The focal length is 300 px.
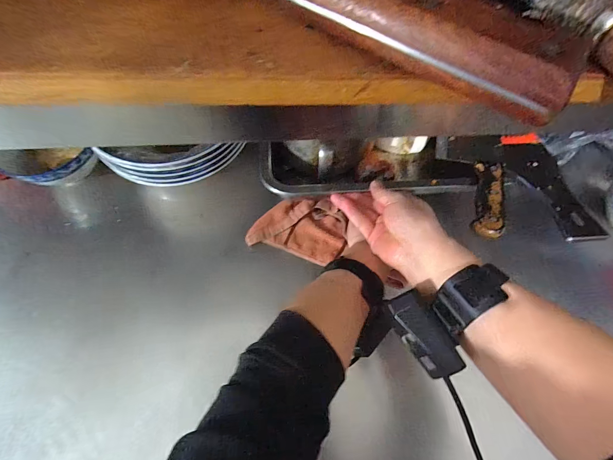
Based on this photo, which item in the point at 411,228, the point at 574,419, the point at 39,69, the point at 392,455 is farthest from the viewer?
the point at 392,455

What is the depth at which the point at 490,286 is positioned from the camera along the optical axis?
0.24m

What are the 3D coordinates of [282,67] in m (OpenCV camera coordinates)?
(-0.010, -0.069, 0.127)

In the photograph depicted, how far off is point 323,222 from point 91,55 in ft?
1.11

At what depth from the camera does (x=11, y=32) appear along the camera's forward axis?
129 mm

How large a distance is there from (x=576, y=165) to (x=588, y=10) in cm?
45.5

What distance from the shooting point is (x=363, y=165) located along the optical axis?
1.350 feet

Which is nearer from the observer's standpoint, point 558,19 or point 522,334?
point 558,19

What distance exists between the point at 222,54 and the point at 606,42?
0.534 ft

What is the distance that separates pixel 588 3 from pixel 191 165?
1.172 feet

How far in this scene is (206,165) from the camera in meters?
0.38

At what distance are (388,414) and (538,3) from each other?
2.048ft

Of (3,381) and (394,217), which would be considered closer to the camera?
(394,217)

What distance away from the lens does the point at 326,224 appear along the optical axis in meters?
0.43

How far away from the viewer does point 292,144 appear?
392mm

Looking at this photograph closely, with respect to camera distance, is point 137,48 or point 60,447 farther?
point 60,447

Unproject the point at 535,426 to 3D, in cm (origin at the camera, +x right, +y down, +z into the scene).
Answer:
(16.4, 14.0, 21.3)

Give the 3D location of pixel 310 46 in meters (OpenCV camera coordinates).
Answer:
(0.002, -0.081, 0.132)

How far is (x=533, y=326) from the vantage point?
0.692 feet

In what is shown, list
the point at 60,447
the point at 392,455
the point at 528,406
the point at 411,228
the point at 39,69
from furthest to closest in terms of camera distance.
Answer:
the point at 392,455 → the point at 60,447 → the point at 411,228 → the point at 528,406 → the point at 39,69

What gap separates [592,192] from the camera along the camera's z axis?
463mm

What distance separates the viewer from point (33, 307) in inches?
15.19

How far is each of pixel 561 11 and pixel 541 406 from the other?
9.13 inches
